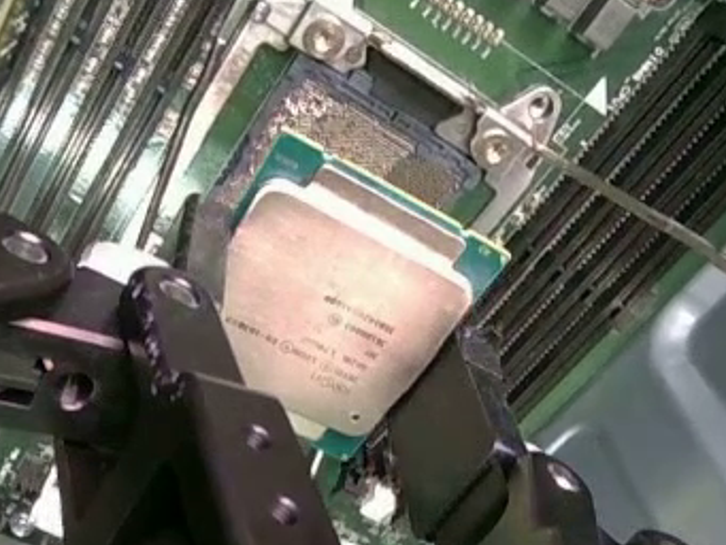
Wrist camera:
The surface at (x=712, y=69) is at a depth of 19.8 cm.
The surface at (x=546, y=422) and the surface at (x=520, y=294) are 4.4 cm apart.
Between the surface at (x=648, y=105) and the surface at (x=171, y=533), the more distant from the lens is the surface at (x=648, y=105).
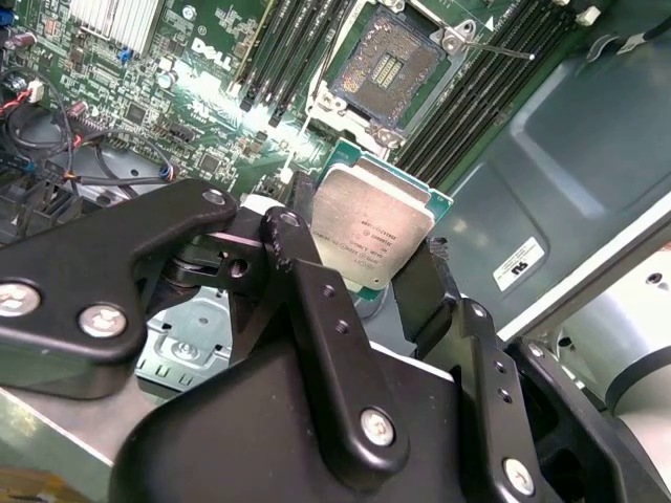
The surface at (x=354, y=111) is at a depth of 27.8 cm.
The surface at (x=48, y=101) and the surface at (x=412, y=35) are 24.7 cm apart.
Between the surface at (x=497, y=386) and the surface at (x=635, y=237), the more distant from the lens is the surface at (x=635, y=237).
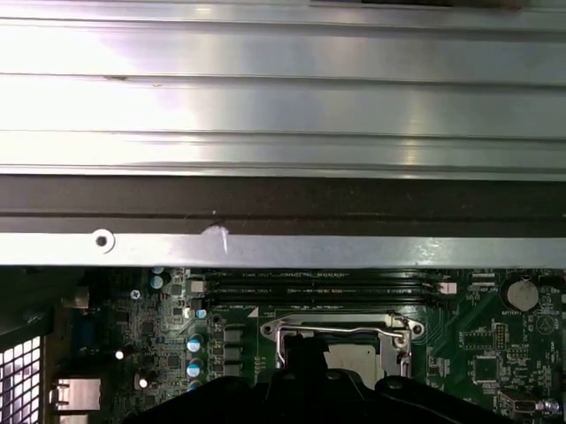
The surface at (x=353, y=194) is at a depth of 7.1 cm.
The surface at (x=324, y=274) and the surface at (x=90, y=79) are 21.0 cm apart.
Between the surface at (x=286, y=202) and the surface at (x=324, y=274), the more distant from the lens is the surface at (x=324, y=274).
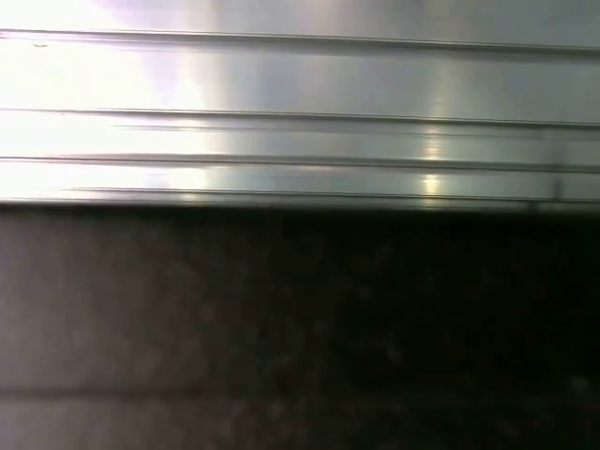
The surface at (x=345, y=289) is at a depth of 17.4 cm.
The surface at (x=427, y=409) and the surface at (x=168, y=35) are 22.5 cm apart.
